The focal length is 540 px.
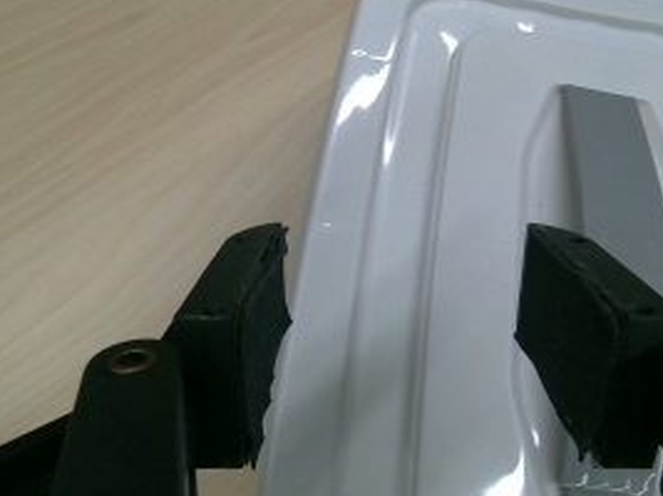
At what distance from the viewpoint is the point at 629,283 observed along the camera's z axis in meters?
0.08

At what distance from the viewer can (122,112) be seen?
1.040 ft

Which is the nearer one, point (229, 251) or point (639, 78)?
point (229, 251)

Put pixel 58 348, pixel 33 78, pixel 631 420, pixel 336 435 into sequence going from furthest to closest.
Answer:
1. pixel 33 78
2. pixel 58 348
3. pixel 336 435
4. pixel 631 420

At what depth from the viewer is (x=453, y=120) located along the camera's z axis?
0.557 feet

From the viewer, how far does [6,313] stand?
0.28m

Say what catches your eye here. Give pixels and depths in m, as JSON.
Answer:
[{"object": "grey handle", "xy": [617, 177], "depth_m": 0.152}, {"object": "lid", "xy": [455, 130], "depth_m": 0.168}]

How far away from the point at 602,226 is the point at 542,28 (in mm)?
85

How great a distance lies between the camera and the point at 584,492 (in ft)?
0.40

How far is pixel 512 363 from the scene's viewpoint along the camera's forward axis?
142 mm

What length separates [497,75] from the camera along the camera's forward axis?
0.574 feet

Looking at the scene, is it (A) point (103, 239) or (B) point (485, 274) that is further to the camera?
(A) point (103, 239)

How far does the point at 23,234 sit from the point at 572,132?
0.27 meters

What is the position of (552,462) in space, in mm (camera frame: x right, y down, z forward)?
(53, 52, 127)

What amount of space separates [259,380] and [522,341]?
2.00 inches

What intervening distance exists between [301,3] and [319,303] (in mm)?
267

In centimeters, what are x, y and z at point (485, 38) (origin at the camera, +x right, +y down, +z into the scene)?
(5.3, -7.2, 18.0)

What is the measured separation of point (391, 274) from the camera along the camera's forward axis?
15.4 centimetres
